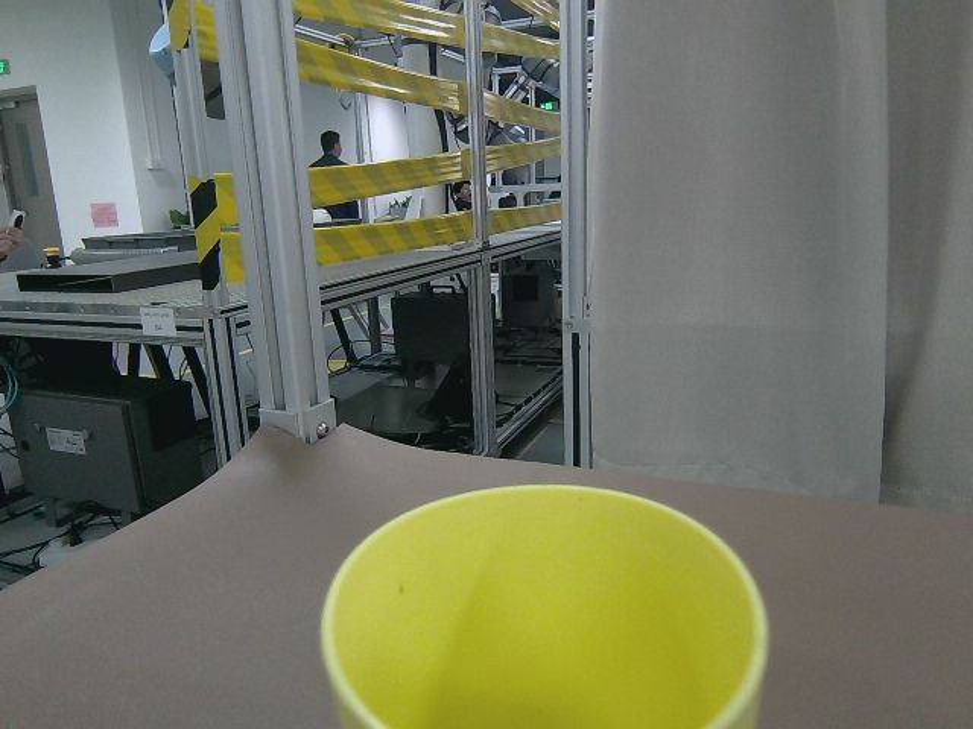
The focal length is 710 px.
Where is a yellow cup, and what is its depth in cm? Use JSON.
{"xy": [563, 606], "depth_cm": 15.3}
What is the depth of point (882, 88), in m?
0.71
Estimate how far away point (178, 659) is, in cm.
26.9
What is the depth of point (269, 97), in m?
0.40
